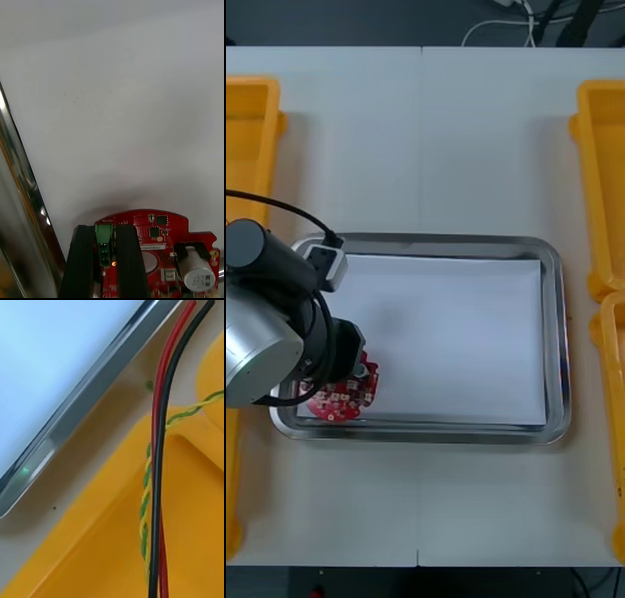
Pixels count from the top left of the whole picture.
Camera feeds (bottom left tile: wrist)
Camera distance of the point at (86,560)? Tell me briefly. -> Looking through the camera, the point at (86,560) is about 321 mm away.
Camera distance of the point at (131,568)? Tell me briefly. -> Looking through the camera, the point at (131,568) is about 313 mm away.
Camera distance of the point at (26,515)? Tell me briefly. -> Looking through the camera, the point at (26,515) is about 330 mm away.
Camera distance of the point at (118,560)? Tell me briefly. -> Looking through the camera, the point at (118,560) is about 315 mm away.
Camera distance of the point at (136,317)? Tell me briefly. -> Looking through the camera, the point at (136,317) is about 290 mm away.
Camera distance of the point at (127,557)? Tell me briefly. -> Looking through the camera, the point at (127,557) is about 313 mm away.
